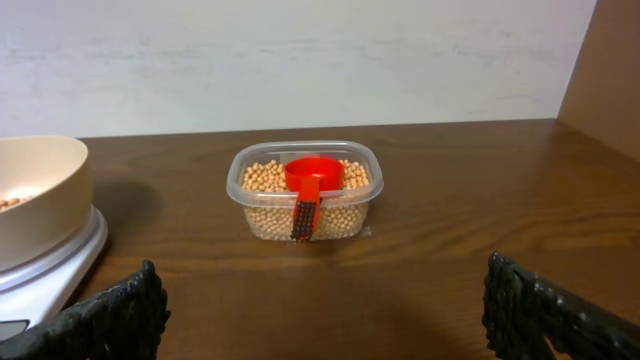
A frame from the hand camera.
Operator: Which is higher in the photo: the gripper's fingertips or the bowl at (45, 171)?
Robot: The bowl at (45, 171).
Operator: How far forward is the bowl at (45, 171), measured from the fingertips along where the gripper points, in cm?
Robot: 24.6 centimetres.
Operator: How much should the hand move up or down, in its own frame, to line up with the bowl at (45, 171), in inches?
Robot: 2.6 inches down.
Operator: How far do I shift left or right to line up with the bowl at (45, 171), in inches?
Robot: 11.7 inches left.
